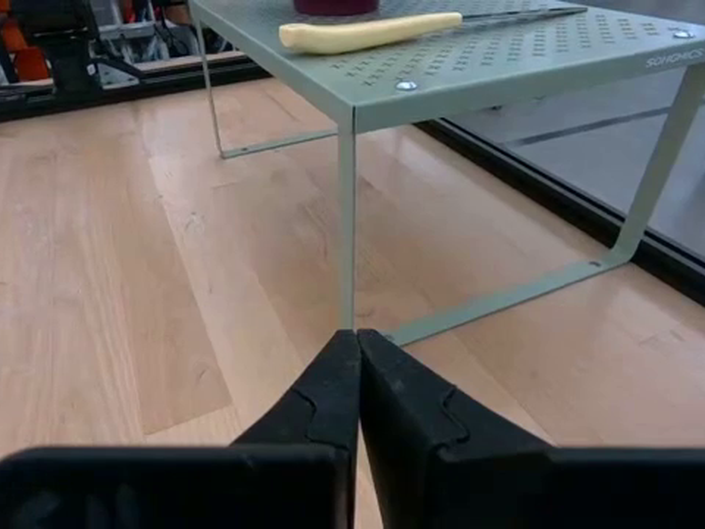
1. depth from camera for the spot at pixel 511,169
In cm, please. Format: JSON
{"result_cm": 45.8}
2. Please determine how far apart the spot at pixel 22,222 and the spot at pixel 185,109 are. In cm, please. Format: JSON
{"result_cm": 28.9}
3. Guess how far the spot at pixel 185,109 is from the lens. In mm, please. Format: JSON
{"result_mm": 618}
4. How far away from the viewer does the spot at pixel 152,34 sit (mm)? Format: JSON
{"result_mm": 2034}
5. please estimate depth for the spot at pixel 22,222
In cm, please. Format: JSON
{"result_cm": 39.7}
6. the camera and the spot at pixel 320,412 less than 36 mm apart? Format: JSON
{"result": false}
